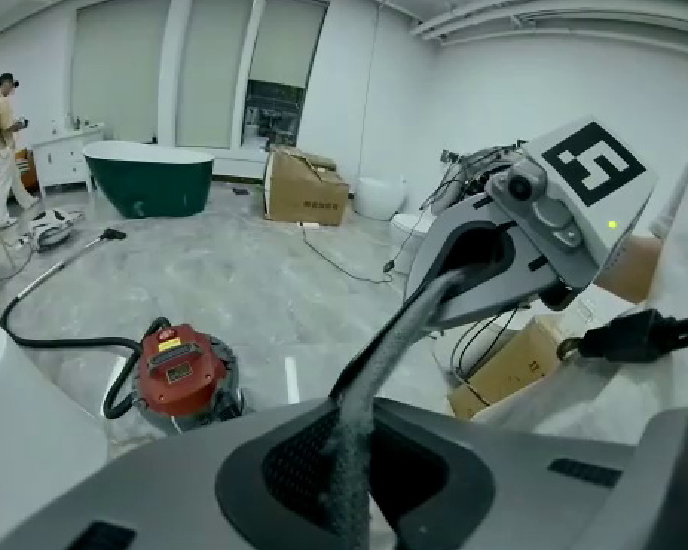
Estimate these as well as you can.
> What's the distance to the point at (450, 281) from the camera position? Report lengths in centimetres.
Estimated at 15.0 centimetres.
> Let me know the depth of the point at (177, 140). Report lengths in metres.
Approximately 2.414 metres.
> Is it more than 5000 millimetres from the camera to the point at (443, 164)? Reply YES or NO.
NO.
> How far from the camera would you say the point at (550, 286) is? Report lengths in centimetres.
Maybe 11.6 centimetres.
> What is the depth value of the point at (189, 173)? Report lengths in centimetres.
The camera is 161.5 centimetres from the point at (189, 173).
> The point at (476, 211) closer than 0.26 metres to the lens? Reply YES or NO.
YES.
